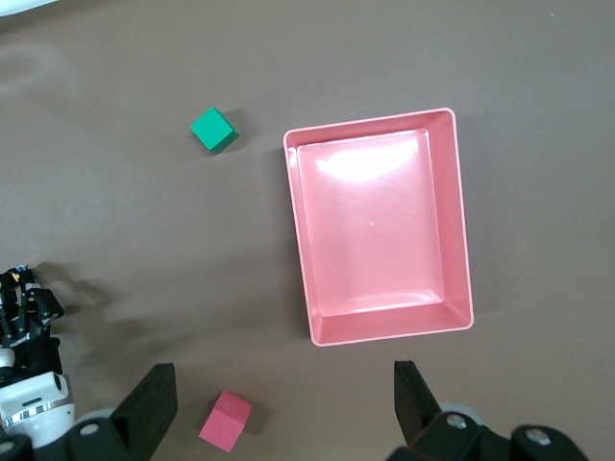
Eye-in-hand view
how wide would u say the green cube @ (212, 129) is
Answer in mm.
Answer:
The width across the green cube @ (212, 129) works out to 53mm.
Please tell me the depth of the red cube @ (226, 422) as seen from the camera. Answer in mm.
Answer:
The estimated depth of the red cube @ (226, 422) from the camera is 628mm.
What is the direct line distance between the green cube @ (212, 129) and the red cube @ (226, 422), in mm?
Answer:
From the green cube @ (212, 129) to the red cube @ (226, 422) it is 486mm.
